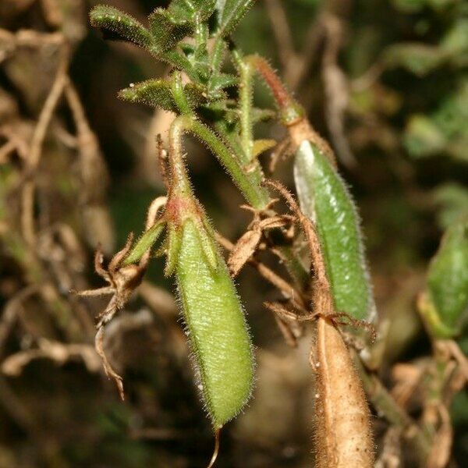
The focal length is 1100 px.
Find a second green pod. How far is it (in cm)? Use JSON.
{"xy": [335, 229], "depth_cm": 7.9}
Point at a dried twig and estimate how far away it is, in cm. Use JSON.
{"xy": [38, 147], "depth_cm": 10.3}
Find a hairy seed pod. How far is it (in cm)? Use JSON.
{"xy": [214, 324], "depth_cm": 6.9}
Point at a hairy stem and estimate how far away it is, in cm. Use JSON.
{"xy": [225, 159], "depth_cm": 7.0}
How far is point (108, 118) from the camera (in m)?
0.14
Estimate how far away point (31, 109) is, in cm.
10.9
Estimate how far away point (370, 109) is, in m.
0.13
